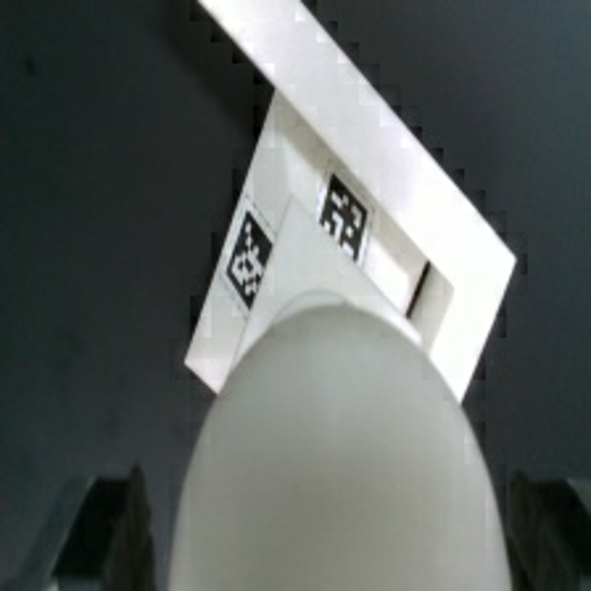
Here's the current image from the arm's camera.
more distant of point column 497, row 455 / point column 278, row 193: point column 497, row 455
point column 410, row 420 z-depth: 6.2 centimetres
point column 489, row 120 distance from viewpoint: 20.5 centimetres
depth of point column 91, row 381: 20.9 centimetres
measured depth of point column 431, row 120: 20.3 centimetres
point column 249, row 246 distance to camera: 19.1 centimetres
